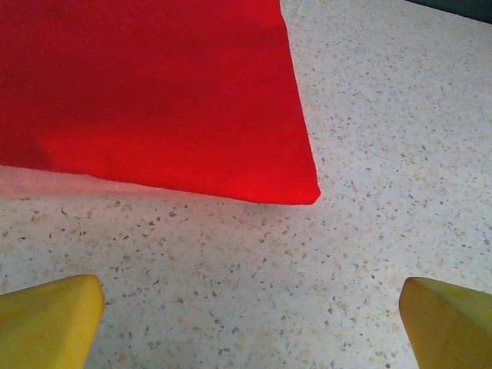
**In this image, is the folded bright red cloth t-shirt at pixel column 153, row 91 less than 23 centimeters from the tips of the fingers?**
yes

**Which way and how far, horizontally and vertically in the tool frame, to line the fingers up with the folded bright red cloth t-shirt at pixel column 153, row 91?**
left by 5.4 centimeters; up by 4.4 centimeters

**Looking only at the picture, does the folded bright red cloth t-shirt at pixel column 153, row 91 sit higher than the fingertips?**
yes

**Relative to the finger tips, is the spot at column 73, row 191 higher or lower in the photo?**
higher

